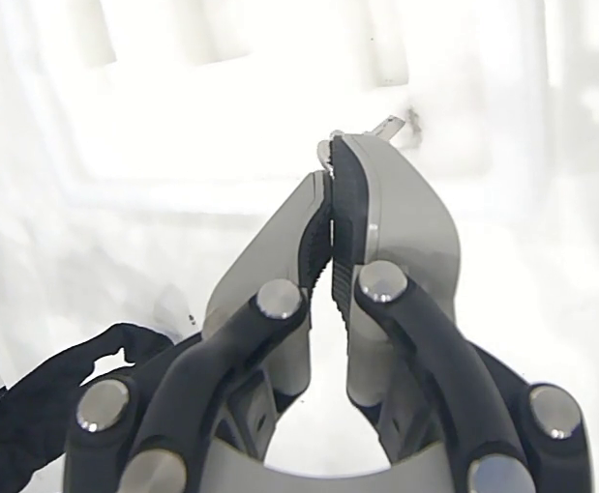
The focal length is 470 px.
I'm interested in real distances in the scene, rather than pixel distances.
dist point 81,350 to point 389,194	34.5 cm
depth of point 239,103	22.0 cm
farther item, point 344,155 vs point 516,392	Point 344,155
